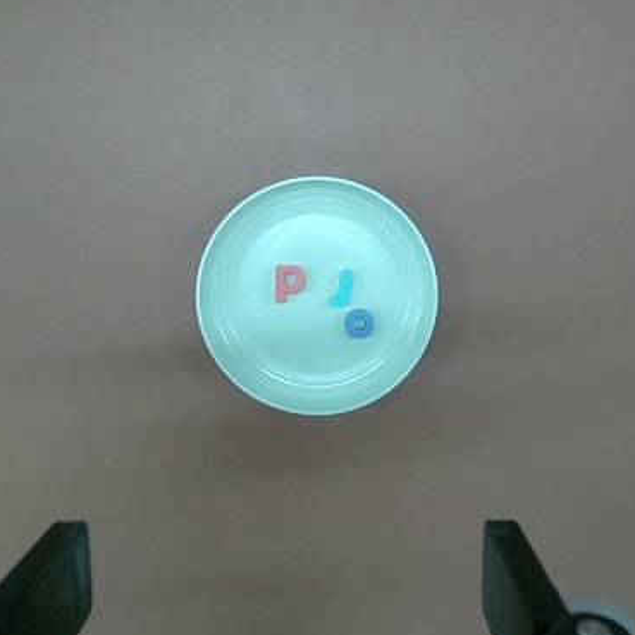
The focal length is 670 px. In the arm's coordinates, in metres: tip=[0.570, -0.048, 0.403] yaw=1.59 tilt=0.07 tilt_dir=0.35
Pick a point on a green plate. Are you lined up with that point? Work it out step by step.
Green plate: at (315, 288)
Where the gripper would land: (308, 284)
Offset right in the picture: about 0.006 m
Offset up in the picture: about -0.002 m
Picture right, in the arm's axes = (cos(yaw), sin(yaw)) = (cos(1.59), sin(1.59)) = (-0.019, 1.000)
Picture up, in the arm's axes = (-sin(yaw), cos(yaw)) = (-1.000, -0.019)
Move = offset right * picture right + offset up * picture up = 0.006 * (-0.019, 1.000) + (-0.002) * (-1.000, -0.019) = (0.002, 0.006) m
New position = tip + move = (0.570, -0.048) + (0.002, 0.006) = (0.572, -0.042) m
Distance to move = sqrt(0.002^2 + 0.006^2) = 0.006 m
Lined up (within 0.02 m)? 0.006 < 0.02, so yes
